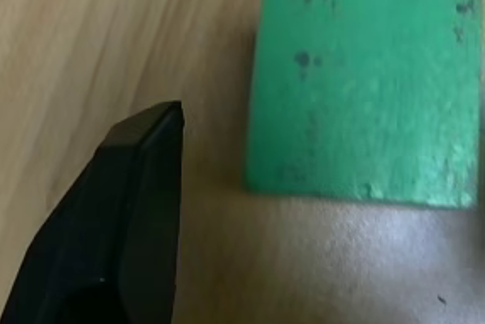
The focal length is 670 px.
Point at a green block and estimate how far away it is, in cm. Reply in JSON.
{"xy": [367, 72], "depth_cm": 12.1}
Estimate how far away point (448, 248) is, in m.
0.151
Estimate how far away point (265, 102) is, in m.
0.121
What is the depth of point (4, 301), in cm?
15.1
